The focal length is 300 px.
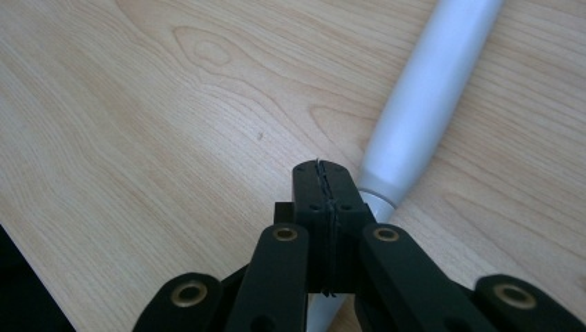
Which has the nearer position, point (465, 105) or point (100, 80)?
point (465, 105)

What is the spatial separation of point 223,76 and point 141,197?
0.233ft

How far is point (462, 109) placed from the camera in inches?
5.08

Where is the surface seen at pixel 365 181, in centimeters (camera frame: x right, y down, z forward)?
(2.4, 0.5, 9.8)

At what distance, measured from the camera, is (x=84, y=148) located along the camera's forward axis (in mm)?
152

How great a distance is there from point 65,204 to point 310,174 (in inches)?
4.90

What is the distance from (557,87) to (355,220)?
118 millimetres

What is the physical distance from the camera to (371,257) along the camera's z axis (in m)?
0.065

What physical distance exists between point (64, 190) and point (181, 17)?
11.3cm

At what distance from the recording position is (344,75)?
0.144 m

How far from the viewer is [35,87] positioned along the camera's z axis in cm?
17.3

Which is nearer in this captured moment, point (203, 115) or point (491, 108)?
point (491, 108)

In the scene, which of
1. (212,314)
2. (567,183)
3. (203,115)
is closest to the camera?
(212,314)

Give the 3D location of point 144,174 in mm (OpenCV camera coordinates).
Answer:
(-70, 4, 141)

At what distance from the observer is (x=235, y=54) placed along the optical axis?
15.9 cm

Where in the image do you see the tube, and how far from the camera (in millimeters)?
[427,89], 116 millimeters

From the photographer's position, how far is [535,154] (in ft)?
0.386

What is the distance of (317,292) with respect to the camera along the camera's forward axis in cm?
7.9
